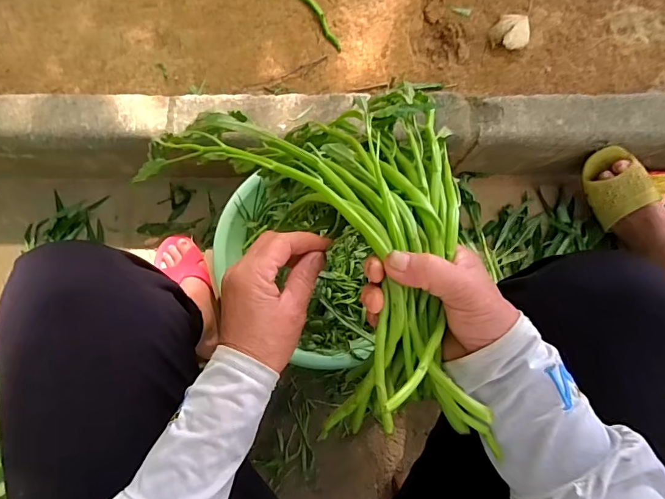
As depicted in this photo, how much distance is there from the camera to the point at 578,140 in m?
0.78

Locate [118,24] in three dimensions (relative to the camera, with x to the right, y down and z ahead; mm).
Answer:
(-419, -435, 822)

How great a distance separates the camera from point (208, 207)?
2.682 ft

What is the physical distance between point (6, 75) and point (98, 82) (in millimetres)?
173

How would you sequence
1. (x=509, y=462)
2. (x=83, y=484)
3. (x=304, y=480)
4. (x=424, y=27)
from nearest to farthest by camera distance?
(x=83, y=484) → (x=509, y=462) → (x=304, y=480) → (x=424, y=27)

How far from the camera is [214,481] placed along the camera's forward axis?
10.73 inches

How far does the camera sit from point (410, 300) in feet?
1.01

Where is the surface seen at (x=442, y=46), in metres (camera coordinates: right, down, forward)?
(0.203, -0.385, 0.879)

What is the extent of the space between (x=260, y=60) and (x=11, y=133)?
17.76 inches

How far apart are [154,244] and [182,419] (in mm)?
566

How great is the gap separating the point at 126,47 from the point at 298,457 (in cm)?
80.6

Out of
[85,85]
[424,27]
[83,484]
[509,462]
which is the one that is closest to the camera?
[83,484]

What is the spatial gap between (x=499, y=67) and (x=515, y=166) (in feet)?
0.64

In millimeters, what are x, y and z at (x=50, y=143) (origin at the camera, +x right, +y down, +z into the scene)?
(-473, -176, 690)

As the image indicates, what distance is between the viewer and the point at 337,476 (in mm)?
694

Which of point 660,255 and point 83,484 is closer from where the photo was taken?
point 83,484

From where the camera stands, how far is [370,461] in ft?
2.35

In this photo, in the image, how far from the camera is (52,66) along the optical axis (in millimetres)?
781

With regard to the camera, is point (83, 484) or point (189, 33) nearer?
point (83, 484)

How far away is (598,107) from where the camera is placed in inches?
31.43

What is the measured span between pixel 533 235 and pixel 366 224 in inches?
25.24

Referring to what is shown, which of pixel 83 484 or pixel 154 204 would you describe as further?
pixel 154 204

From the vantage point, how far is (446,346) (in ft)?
1.03
